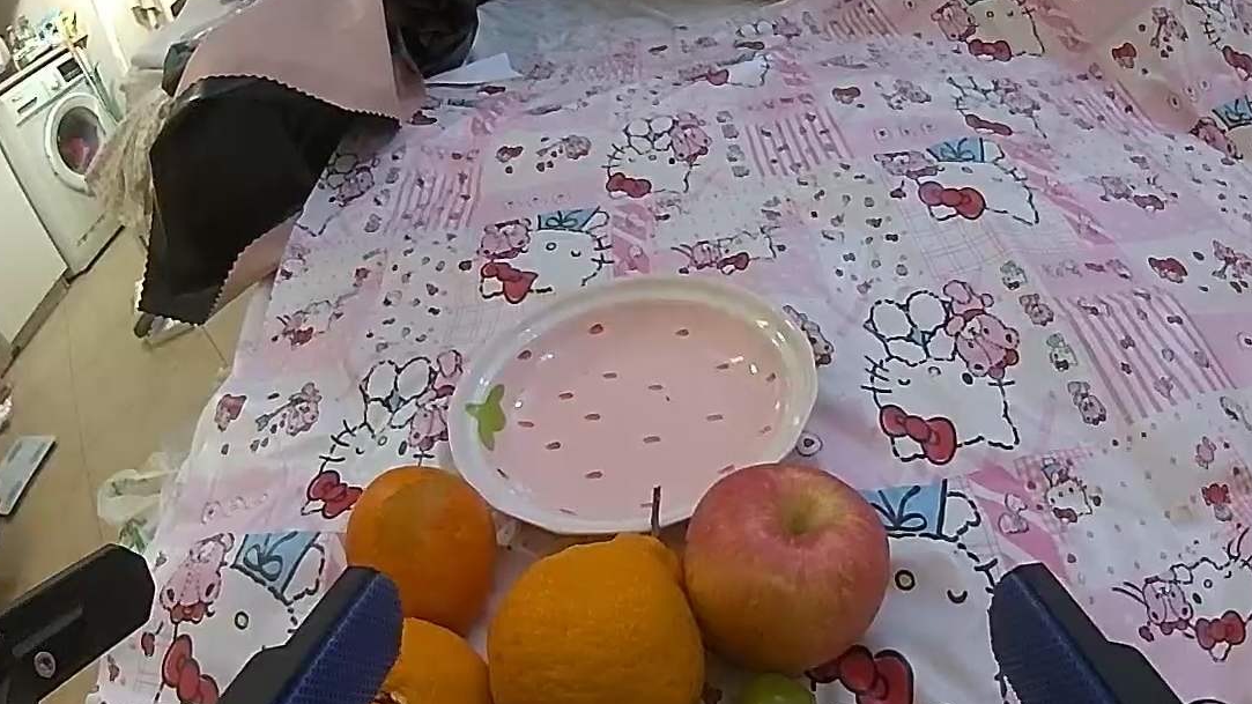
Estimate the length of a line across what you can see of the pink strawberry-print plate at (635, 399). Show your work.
Real span ~ 19.7 cm
Edge pixels: (452, 450), (813, 360)
Span in pixels = sqrt((813 - 452)**2 + (450 - 360)**2) = 372 px
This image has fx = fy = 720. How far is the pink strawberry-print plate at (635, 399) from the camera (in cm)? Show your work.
Distance = focal length * real span / span in pixels = 720 * 19.7 / 372 = 38.1 cm
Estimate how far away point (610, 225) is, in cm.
54.8
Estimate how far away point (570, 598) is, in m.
0.234
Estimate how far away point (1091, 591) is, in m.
0.265
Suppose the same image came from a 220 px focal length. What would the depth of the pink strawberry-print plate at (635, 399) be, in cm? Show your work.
Distance = focal length * real span / span in pixels = 220 * 19.7 / 372 = 11.7 cm
